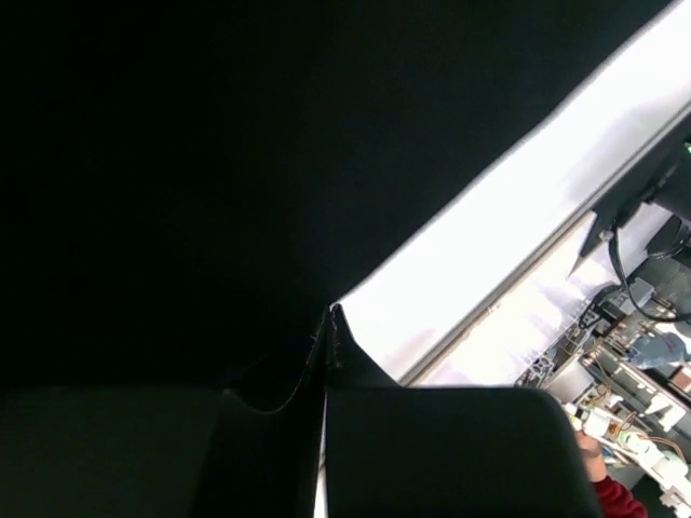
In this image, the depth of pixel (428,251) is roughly 191 millimeters.
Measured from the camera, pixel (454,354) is 313 millimeters away.
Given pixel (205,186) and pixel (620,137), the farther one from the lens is pixel (620,137).
